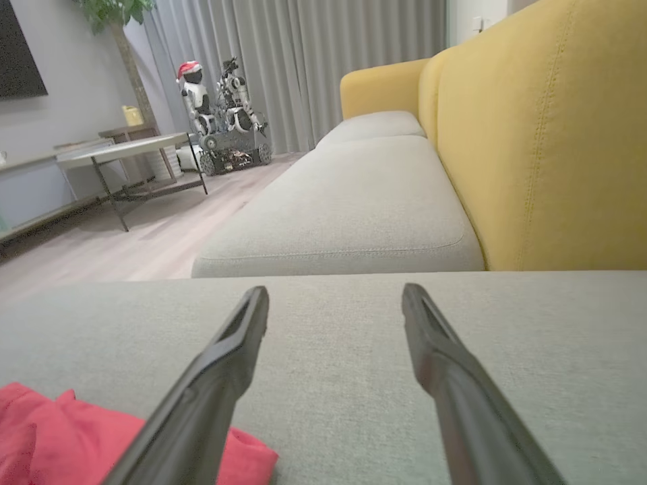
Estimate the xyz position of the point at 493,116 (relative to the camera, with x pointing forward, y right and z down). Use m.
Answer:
(0.540, 0.273, -0.201)

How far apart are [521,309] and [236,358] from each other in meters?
0.308

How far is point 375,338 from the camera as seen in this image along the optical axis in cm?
29.1

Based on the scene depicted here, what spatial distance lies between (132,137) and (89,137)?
0.358 meters

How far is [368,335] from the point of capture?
295 mm

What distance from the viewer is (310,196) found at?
0.778 meters

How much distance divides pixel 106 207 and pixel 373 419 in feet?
10.298

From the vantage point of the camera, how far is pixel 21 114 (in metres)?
2.319

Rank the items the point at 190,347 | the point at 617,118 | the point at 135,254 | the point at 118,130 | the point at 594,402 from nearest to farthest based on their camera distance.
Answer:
the point at 594,402, the point at 190,347, the point at 617,118, the point at 135,254, the point at 118,130

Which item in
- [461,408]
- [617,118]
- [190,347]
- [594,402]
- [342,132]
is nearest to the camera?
[461,408]

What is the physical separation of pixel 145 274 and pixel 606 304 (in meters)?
1.539

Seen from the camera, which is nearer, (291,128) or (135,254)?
(135,254)

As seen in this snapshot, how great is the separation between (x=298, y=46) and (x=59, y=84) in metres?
2.092

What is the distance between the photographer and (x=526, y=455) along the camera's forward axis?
0.054m

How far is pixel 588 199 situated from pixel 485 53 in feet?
1.207

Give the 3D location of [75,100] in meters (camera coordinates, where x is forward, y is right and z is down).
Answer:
(2.731, -1.992, -1.143)

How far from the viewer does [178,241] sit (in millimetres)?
1756

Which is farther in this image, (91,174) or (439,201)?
(91,174)

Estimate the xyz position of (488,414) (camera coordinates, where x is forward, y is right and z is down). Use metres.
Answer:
(0.062, 0.033, 0.034)

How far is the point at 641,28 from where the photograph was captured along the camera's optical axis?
338 millimetres

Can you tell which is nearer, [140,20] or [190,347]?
[190,347]

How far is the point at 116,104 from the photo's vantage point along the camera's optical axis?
10.255 feet

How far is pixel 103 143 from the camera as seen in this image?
2.608 meters
